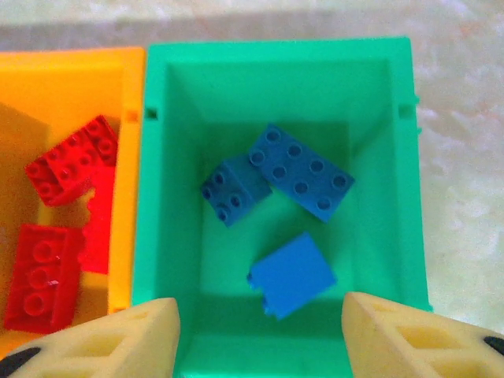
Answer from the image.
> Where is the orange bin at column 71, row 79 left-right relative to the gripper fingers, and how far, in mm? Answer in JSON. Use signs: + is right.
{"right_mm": -97}
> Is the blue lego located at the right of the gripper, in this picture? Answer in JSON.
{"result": true}
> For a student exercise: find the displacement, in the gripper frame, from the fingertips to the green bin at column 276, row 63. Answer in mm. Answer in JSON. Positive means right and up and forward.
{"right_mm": 8, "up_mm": 66, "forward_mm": 82}
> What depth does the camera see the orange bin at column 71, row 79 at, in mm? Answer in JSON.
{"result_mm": 157}
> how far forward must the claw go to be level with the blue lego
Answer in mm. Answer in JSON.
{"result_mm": 63}
